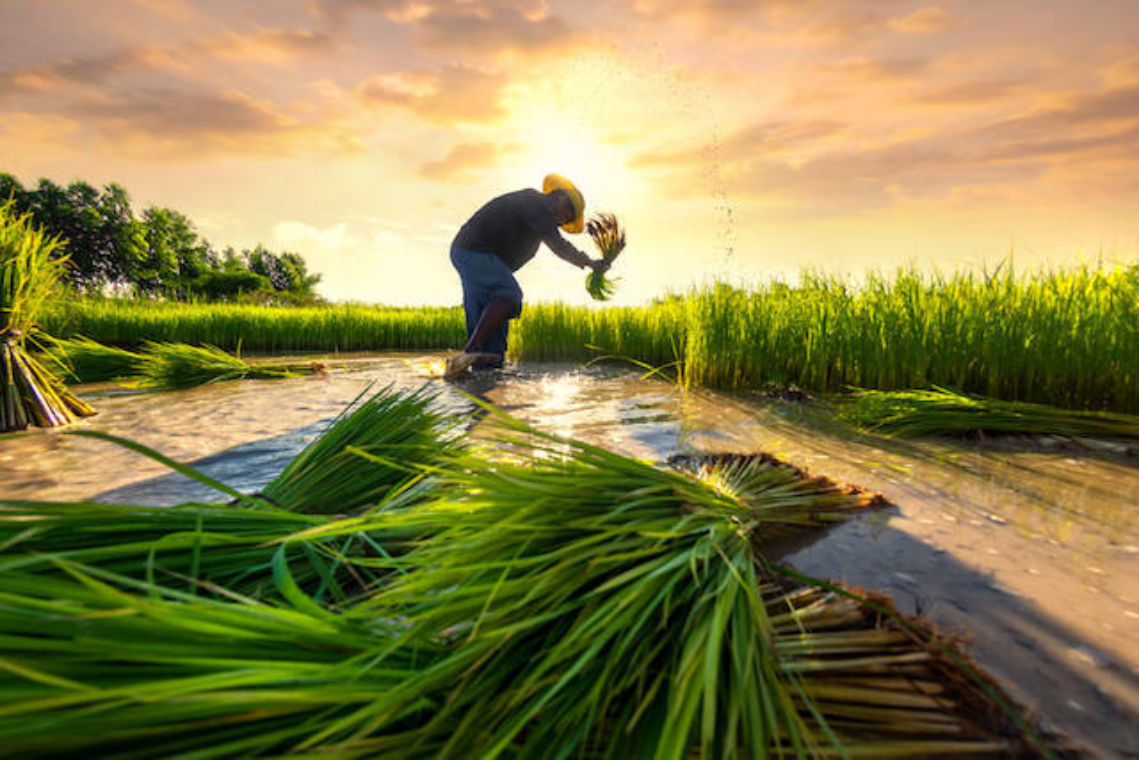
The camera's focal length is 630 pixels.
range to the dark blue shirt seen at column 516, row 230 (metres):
3.55
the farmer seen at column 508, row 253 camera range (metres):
3.61
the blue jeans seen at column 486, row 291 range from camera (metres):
3.51
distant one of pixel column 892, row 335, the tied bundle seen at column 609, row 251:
tied bundle seen at column 609, row 251
